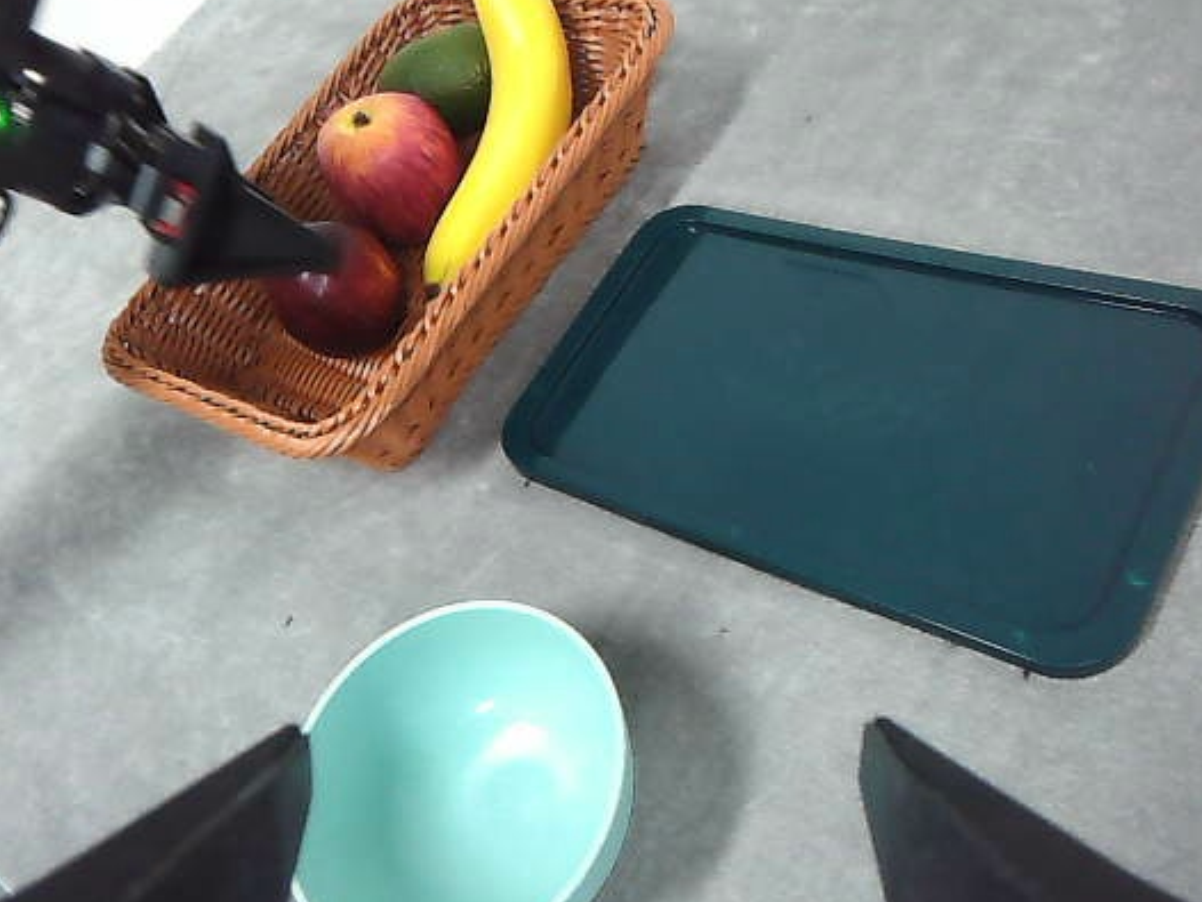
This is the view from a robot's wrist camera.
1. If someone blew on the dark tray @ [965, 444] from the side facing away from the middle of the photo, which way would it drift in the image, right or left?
left
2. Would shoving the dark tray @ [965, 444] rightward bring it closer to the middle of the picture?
no
